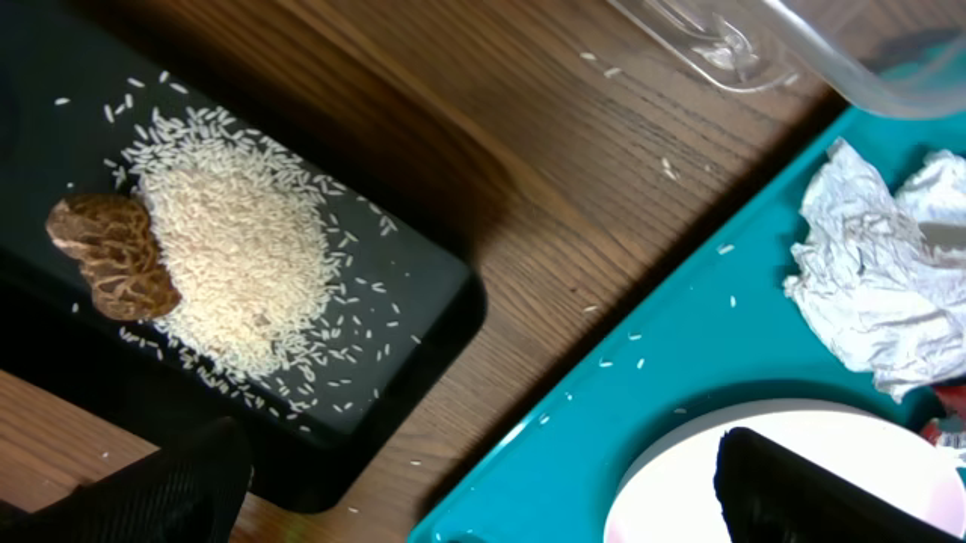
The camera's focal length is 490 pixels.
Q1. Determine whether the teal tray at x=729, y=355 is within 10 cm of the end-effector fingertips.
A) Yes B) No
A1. B)

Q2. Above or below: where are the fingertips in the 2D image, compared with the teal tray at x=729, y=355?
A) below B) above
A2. A)

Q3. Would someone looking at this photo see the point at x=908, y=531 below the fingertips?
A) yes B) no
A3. A)

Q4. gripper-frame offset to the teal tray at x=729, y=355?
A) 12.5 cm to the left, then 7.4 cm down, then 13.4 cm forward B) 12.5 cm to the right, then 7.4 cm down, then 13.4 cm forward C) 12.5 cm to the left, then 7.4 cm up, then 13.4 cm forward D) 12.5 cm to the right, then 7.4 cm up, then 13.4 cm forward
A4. B)

